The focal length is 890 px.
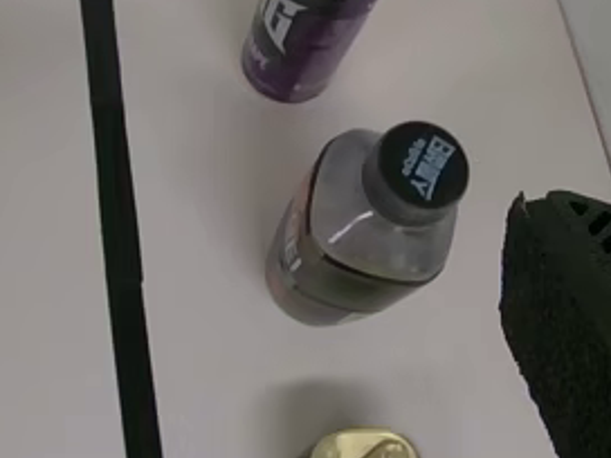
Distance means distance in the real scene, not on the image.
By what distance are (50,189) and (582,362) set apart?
1.387ft

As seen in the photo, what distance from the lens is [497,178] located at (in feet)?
1.800

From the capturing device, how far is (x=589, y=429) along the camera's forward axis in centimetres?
9.2

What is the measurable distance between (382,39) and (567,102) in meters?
0.129

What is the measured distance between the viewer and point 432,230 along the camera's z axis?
1.222 ft

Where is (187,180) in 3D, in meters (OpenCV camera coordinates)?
(-0.067, -0.028, 0.499)

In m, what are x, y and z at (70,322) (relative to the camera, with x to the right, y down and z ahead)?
(-0.123, 0.048, 0.460)

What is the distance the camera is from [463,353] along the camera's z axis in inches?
20.01

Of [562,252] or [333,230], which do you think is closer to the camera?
[562,252]

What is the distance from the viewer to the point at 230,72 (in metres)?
0.527

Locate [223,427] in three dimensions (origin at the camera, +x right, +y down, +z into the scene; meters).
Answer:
(-0.043, 0.102, 0.463)

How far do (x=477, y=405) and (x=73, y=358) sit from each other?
0.726ft

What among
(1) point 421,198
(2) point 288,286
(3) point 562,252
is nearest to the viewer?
(3) point 562,252

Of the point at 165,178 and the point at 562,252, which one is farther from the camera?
the point at 165,178

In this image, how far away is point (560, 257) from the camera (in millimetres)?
100

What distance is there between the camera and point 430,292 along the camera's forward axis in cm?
51.4

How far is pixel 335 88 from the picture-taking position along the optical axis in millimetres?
541

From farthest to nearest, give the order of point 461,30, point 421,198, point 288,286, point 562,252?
point 461,30 → point 288,286 → point 421,198 → point 562,252

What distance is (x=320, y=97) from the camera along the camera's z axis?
536 millimetres

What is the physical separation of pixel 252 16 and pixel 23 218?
0.188 m

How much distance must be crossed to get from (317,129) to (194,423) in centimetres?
18.5

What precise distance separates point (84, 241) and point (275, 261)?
10.6cm

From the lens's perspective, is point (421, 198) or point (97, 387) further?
point (97, 387)
